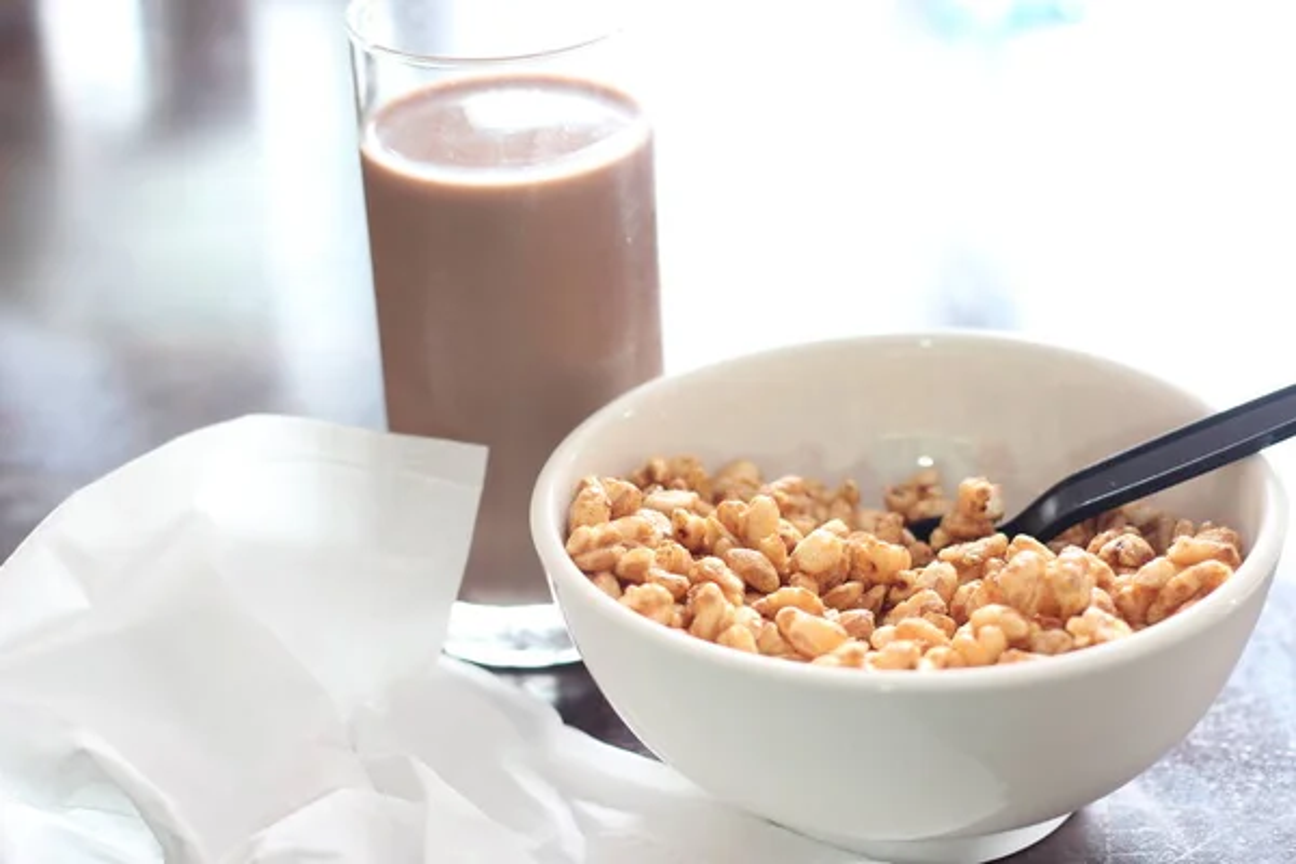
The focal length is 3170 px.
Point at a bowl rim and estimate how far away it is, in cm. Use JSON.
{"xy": [912, 679], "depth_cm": 57.8}
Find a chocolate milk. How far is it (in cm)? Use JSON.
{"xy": [513, 281], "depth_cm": 68.1}
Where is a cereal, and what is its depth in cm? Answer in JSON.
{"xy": [878, 567], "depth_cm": 64.5}
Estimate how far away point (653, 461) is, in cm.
68.1
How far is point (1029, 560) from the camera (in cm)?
61.6
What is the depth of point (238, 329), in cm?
83.8
